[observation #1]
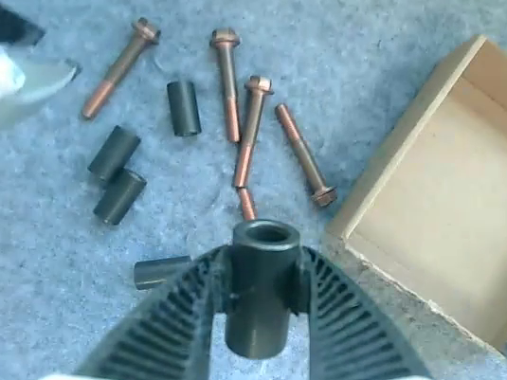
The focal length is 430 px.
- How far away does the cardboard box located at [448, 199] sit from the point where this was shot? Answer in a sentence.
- The camera is 29.3 centimeters from the cardboard box located at [448, 199].
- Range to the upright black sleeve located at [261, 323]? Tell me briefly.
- I'd estimate 12.1 centimeters.
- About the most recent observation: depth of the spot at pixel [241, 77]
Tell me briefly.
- It's about 29.3 centimeters away.
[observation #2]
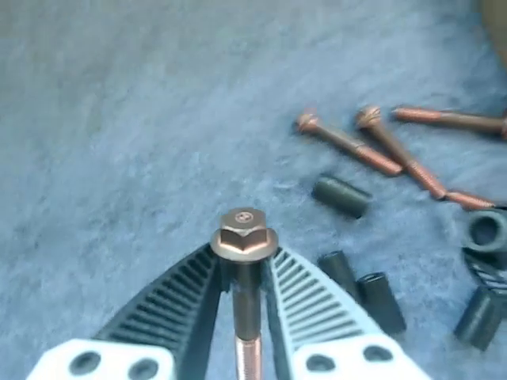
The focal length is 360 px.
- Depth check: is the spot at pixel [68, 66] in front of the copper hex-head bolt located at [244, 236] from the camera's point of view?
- Nope
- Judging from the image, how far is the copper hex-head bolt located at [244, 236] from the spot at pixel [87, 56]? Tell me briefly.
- My estimate is 24.2 centimeters.
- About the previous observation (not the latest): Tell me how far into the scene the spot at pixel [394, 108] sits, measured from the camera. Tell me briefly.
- Depth: 29.6 centimeters.
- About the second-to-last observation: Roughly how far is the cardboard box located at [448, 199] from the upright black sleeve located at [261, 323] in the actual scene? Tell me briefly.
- Somewhere around 22.1 centimeters.
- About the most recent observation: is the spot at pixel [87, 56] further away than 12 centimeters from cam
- Yep
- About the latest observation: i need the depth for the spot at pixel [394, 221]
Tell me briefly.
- Looks like 23.0 centimeters.
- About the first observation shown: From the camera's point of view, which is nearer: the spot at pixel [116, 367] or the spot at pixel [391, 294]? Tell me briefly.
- The spot at pixel [116, 367] is closer.
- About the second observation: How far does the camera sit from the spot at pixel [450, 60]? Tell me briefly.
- It's 23.6 centimeters away.
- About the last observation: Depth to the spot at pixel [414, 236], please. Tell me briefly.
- Roughly 22.7 centimeters.
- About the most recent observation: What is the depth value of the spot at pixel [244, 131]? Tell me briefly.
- It's 25.1 centimeters away.
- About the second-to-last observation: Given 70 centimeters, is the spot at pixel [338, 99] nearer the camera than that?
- Yep
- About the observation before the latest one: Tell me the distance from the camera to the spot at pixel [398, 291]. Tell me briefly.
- Close to 29.4 centimeters.
